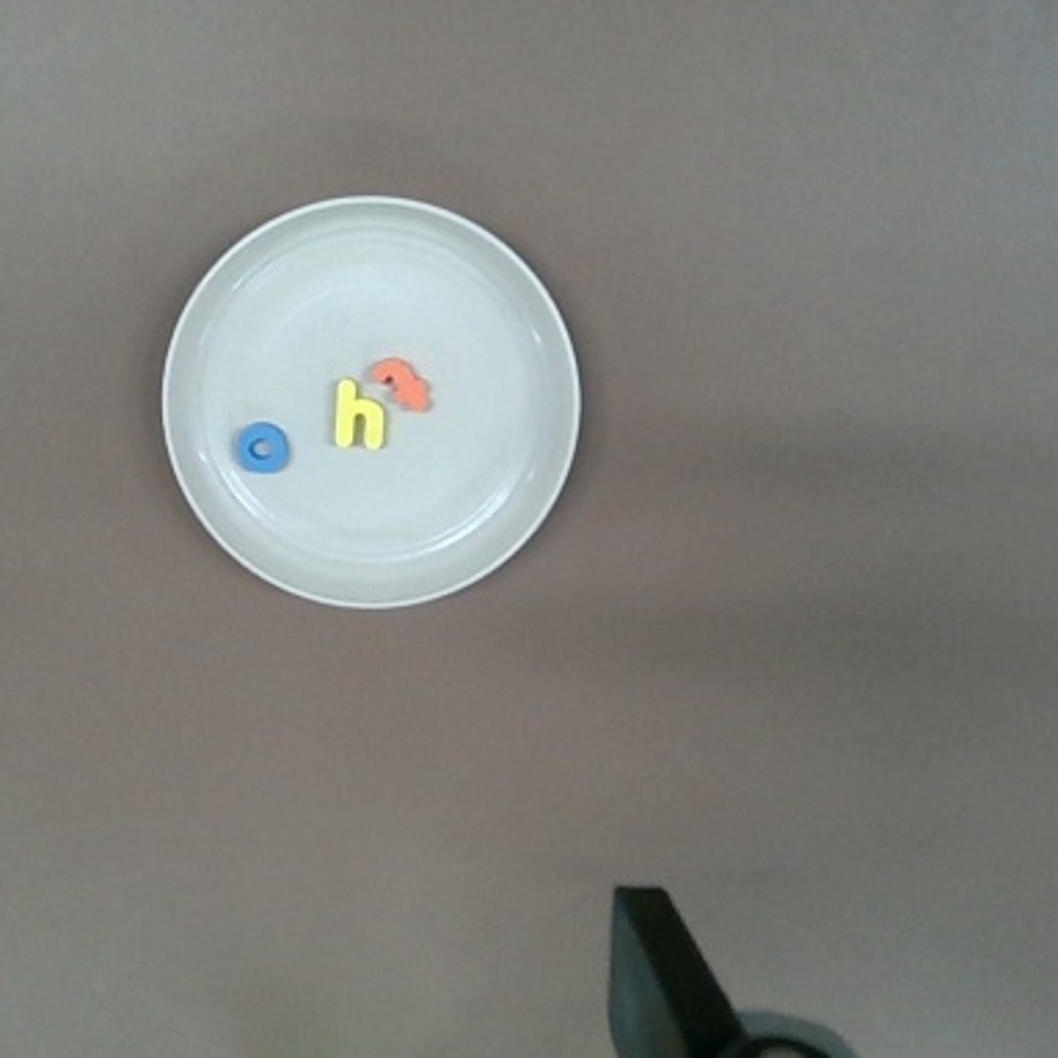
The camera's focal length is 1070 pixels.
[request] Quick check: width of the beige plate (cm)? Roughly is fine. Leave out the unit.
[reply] 20
